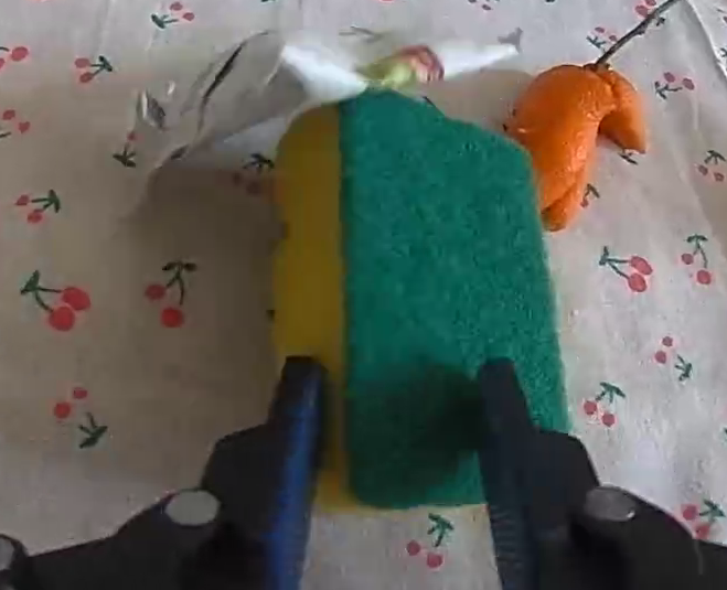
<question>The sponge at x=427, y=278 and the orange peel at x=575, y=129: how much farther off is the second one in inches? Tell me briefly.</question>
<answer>Estimated 2.1 inches.</answer>
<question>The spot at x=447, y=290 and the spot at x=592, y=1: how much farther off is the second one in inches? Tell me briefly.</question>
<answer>Estimated 4.4 inches.</answer>
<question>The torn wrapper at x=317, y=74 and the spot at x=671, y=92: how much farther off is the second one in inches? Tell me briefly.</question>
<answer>Estimated 3.4 inches.</answer>
